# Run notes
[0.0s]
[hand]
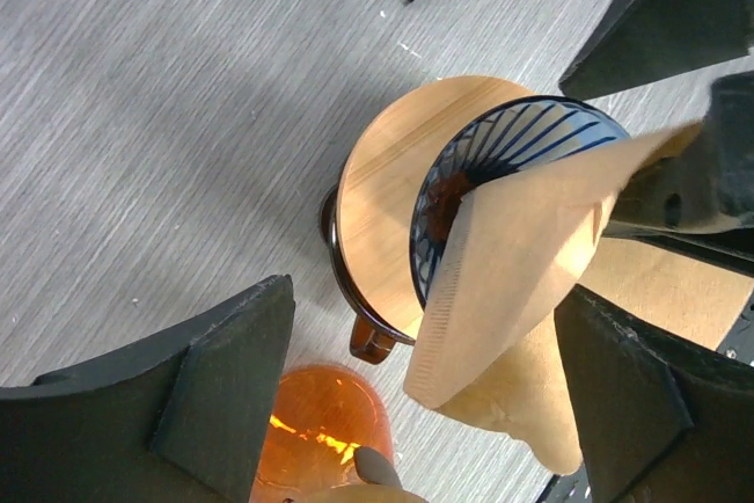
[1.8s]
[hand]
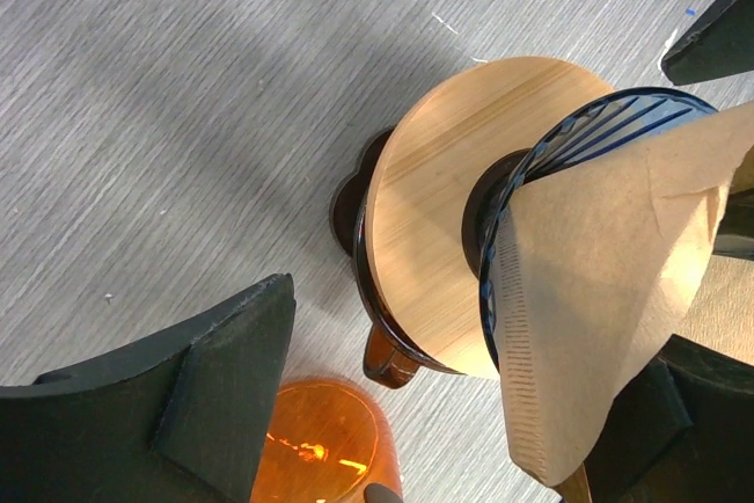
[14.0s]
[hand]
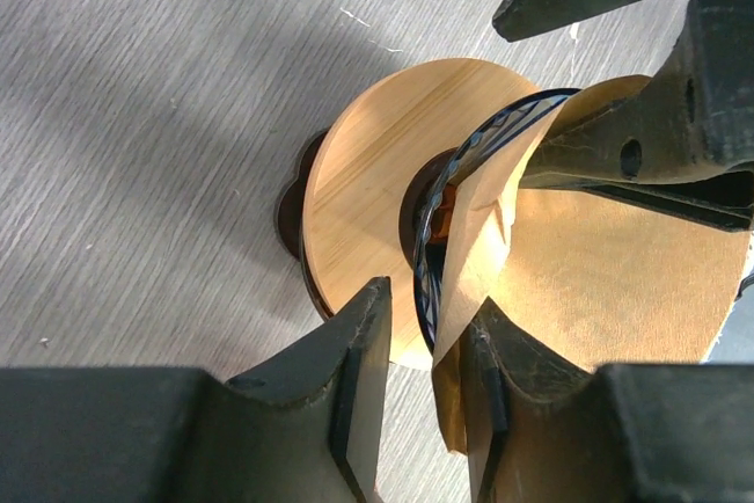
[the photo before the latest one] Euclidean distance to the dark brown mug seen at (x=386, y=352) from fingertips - 0.065m
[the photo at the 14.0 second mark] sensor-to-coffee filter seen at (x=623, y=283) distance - 0.164m
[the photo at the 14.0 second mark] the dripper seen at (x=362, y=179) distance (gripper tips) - 0.046m
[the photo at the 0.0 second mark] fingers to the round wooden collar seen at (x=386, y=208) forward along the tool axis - 0.056m
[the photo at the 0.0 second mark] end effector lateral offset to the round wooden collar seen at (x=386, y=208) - 0.016m left
